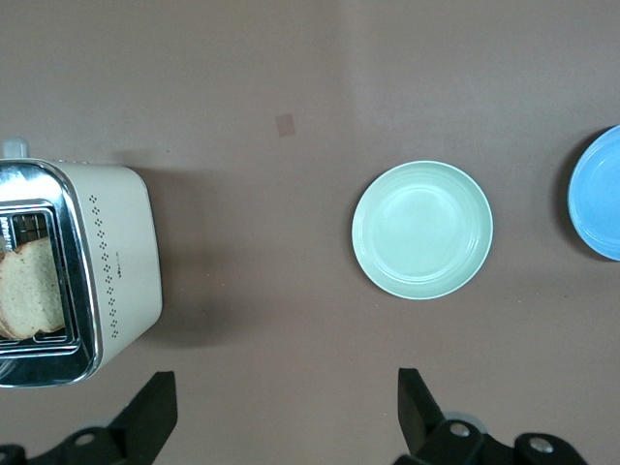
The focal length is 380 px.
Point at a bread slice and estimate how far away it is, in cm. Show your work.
Location: (31, 304)
Edge pixels: (20, 246), (33, 335)
Size in the image = √((33 − 20)² + (335 − 246)²) = 90 px
Real size ≈ 9.5 cm
Distance from the camera = focal length × real size ÷ size in the image = 380 × 9.5 ÷ 90 = 40.1 cm
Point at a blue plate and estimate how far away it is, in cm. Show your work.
Location: (595, 179)
Edge pixels: (593, 142), (593, 249)
Size in the image = 249 − 142 = 107 px
Real size ≈ 14.9 cm
Distance from the camera = focal length × real size ÷ size in the image = 380 × 14.9 ÷ 107 = 52.9 cm
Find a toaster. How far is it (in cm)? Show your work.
Location: (91, 208)
Edge pixels: (80, 163), (80, 380)
Size in the image = 380 − 163 = 217 px
Real size ≈ 24.5 cm
Distance from the camera = focal length × real size ÷ size in the image = 380 × 24.5 ÷ 217 = 42.9 cm
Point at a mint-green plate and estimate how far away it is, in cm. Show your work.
Location: (422, 220)
Edge pixels: (353, 230), (492, 230)
Size in the image = 492 − 353 = 139 px
Real size ≈ 19.9 cm
Distance from the camera = focal length × real size ÷ size in the image = 380 × 19.9 ÷ 139 = 54.4 cm
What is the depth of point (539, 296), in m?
0.564
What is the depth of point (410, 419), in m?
0.130
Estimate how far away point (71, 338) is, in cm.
40.8
